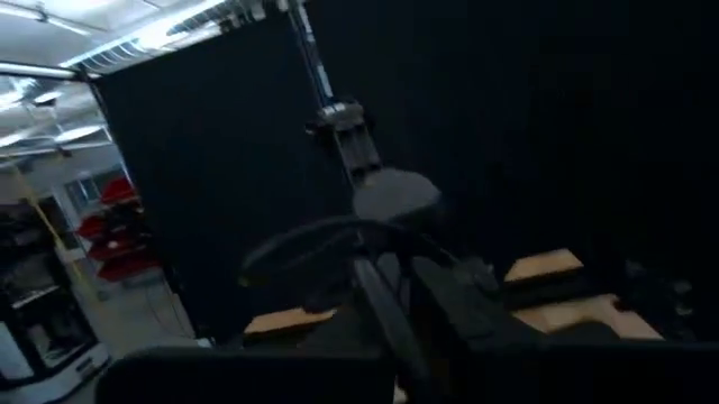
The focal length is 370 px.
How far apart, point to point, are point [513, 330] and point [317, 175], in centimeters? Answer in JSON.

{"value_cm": 121.2}

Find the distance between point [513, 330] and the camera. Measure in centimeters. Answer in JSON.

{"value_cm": 6.0}

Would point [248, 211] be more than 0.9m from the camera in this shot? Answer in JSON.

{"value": true}

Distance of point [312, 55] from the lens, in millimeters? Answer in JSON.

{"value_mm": 1145}

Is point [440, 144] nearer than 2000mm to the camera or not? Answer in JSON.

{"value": true}

